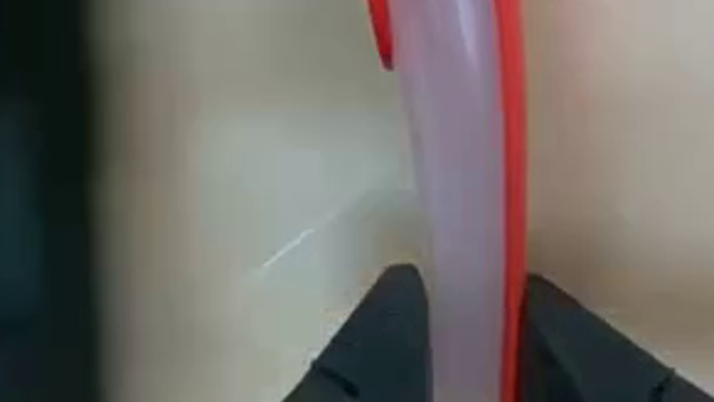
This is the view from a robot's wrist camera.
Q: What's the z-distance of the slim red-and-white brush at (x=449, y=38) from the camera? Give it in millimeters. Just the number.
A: 119
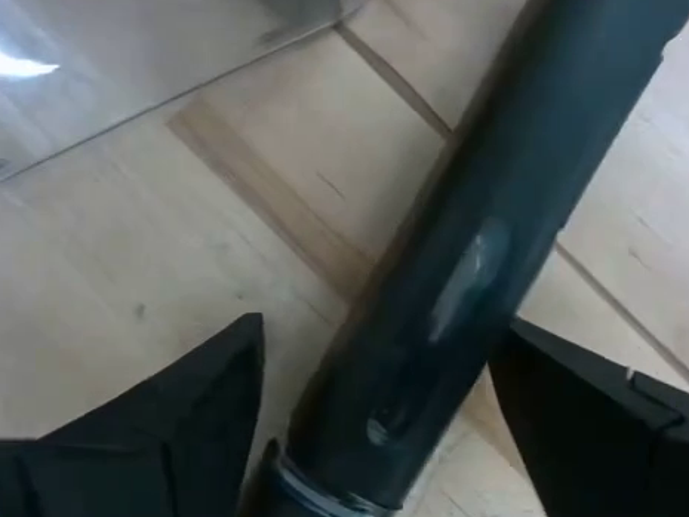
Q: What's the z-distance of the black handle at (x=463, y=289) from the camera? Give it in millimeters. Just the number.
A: 84
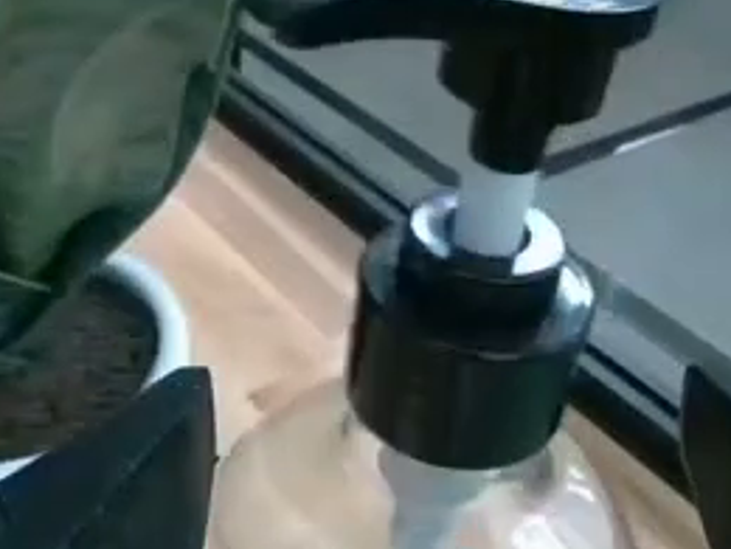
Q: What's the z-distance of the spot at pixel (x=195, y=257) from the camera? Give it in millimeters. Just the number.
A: 386
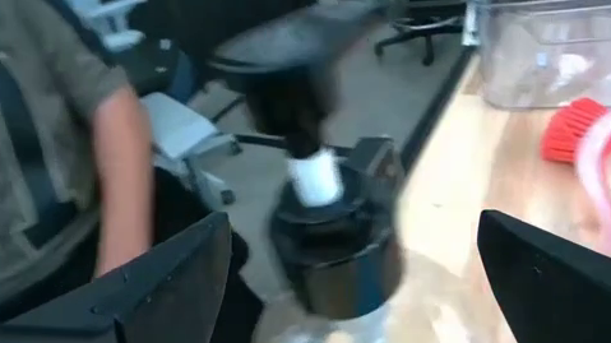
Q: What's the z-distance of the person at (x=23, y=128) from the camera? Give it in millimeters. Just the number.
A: 397
